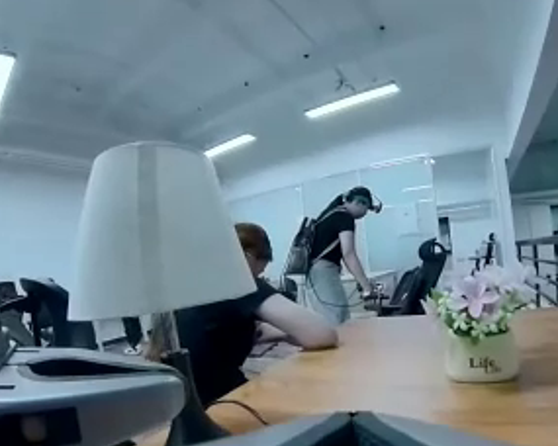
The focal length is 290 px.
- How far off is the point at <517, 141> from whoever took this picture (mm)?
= 2706
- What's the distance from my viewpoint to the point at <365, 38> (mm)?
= 3389
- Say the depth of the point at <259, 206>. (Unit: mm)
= 5434
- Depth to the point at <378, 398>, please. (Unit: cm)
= 38.2
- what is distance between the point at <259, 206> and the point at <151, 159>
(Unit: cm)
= 514.7
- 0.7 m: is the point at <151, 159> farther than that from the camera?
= no
